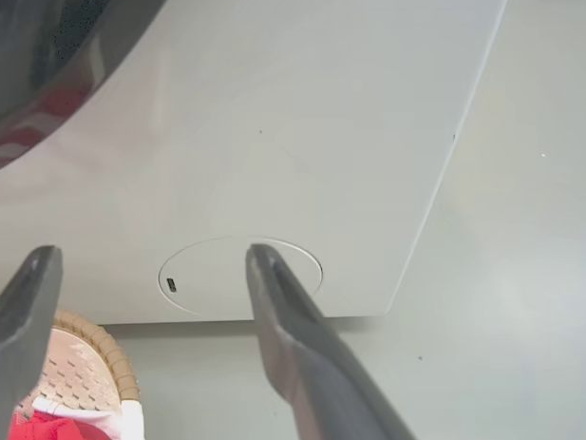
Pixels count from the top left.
depth of pixel <185, 315>
Give it in cm.

About 32.9 cm

depth of pixel <495, 103>
Give it in cm.

About 55.3 cm

depth of pixel <258, 416>
Give it in cm.

About 32.1 cm

depth of pixel <220, 392>
Give it in cm.

About 33.0 cm

depth of pixel <326, 258>
Give it in cm.

About 29.4 cm

depth of pixel <220, 134>
Give it in cm.

About 21.1 cm

What is the Euclidean distance between pixel <185, 315> and pixel <220, 392> (cm)?

About 6.1 cm

